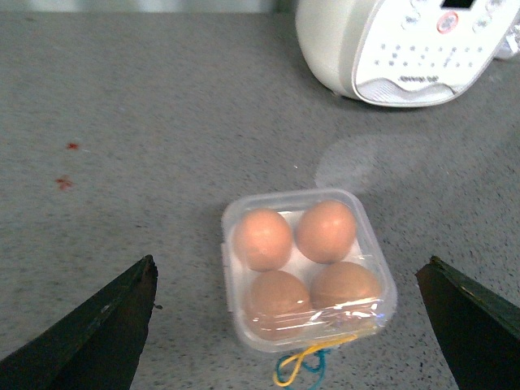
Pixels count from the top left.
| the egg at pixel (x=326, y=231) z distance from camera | 21.7 centimeters |
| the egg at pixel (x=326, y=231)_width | 3.9 centimeters |
